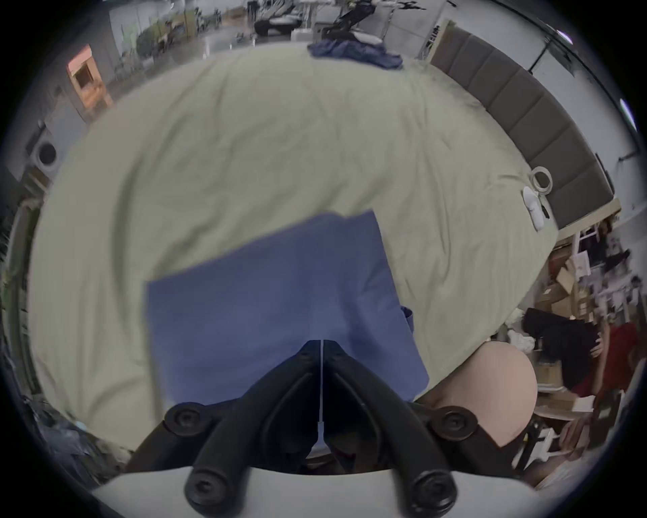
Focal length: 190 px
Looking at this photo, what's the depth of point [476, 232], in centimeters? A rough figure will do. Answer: 22cm.
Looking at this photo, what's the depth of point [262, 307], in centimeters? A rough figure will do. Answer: 17cm.
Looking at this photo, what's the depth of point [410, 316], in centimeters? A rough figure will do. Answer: 18cm.
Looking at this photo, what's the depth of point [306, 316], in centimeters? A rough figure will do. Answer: 17cm.
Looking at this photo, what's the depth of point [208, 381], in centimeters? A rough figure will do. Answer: 14cm.
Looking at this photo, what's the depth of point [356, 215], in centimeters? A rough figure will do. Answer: 20cm.
